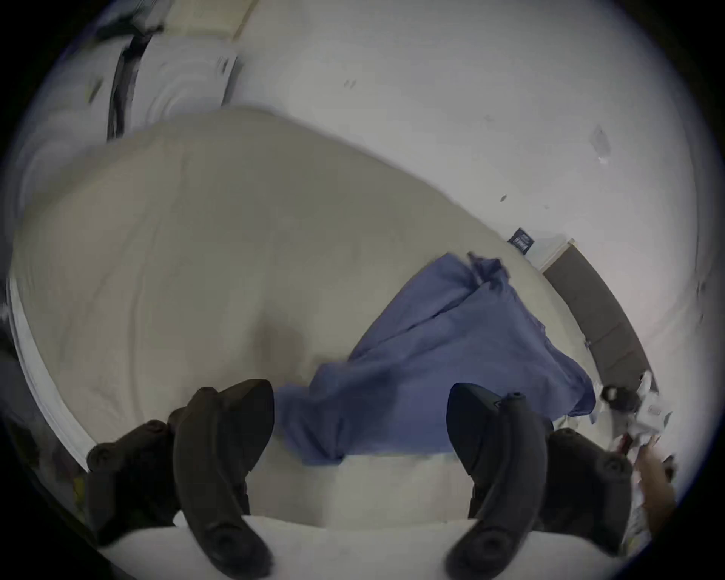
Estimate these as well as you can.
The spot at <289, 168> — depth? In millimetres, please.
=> Maybe 379 millimetres.
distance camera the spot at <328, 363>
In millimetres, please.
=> That's 184 millimetres.
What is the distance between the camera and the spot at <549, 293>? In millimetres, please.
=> It's 813 millimetres away.
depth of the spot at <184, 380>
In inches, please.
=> Its depth is about 4.6 inches.
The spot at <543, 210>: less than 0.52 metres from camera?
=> no
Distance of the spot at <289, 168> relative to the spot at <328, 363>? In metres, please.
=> About 0.391 metres apart.
